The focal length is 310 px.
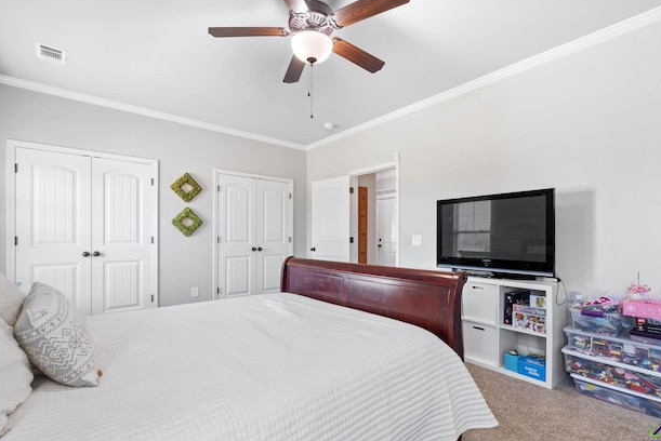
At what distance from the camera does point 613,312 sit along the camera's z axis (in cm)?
213

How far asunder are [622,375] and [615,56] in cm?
227

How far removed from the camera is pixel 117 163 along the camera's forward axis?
366cm

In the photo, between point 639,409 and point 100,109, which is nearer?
point 639,409

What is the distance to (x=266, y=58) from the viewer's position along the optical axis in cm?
271

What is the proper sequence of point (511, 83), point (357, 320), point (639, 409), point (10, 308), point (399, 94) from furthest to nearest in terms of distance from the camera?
point (399, 94), point (511, 83), point (639, 409), point (357, 320), point (10, 308)

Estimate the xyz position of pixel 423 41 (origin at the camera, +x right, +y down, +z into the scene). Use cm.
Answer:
(72, -138, 243)

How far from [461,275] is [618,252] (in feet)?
5.27

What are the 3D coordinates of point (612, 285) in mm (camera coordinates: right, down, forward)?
(2063, 478, 2255)

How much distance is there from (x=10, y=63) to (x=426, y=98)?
12.9 ft

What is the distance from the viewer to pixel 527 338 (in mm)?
2688

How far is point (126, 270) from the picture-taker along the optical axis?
12.0 feet

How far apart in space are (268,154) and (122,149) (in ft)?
6.25

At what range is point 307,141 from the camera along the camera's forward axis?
5.09m

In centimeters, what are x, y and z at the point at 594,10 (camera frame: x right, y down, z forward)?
(179, -142, 211)

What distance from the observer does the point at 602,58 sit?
7.74 ft

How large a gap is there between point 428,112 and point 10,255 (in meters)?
4.48

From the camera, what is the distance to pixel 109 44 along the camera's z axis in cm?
253

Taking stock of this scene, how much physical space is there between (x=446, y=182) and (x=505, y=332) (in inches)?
61.2

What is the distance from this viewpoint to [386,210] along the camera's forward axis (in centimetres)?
662

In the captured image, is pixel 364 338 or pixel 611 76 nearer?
pixel 364 338

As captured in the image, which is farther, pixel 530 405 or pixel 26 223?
pixel 26 223

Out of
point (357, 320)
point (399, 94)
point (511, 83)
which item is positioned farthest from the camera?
point (399, 94)
